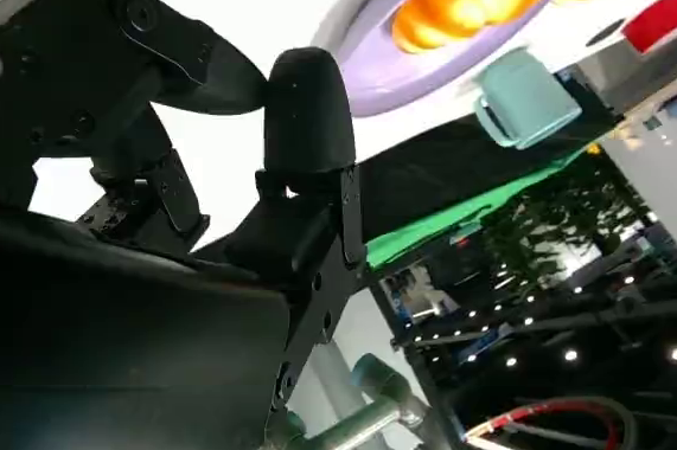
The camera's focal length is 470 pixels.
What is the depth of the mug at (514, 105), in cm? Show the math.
Physical size ≈ 9.1 cm
Edge pixels: (484, 129), (551, 76)
Size in the image = √((551 - 484)² + (129 - 76)²) = 85 px
Depth = focal length · physical size / size in the image = 470 · 9.1 / 85 = 50.3 cm
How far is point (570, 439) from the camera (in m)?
4.276
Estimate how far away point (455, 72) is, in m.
0.407
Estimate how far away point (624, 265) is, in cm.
422.3
